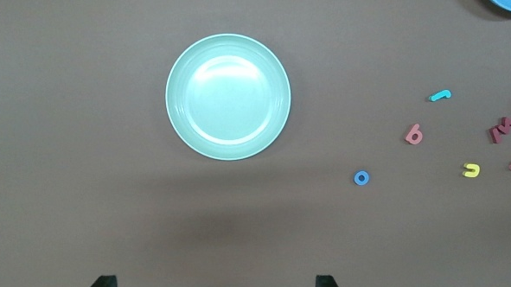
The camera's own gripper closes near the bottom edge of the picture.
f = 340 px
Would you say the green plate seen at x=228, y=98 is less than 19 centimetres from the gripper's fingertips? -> No.
